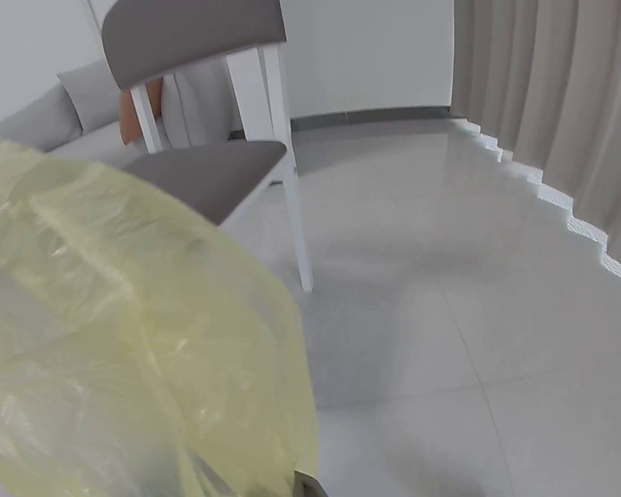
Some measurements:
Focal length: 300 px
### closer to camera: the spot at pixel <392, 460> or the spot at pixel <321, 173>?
the spot at pixel <392, 460>

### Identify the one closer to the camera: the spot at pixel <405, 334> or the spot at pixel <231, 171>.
the spot at pixel <231, 171>

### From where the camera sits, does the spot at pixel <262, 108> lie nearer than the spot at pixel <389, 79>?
yes

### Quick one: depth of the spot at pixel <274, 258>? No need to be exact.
964 mm

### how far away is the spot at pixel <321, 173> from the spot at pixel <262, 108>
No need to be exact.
398 mm

